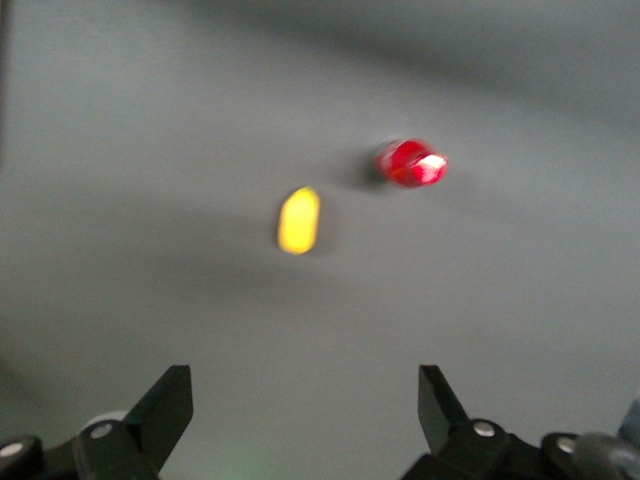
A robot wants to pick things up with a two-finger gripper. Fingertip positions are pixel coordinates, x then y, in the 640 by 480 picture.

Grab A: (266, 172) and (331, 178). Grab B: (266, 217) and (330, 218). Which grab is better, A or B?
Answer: B

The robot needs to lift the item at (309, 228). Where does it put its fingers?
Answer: [[276, 215], [321, 222]]

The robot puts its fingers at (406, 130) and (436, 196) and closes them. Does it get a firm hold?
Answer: Yes

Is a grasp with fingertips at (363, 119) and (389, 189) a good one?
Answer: No

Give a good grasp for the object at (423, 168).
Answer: [[379, 183], [454, 149]]

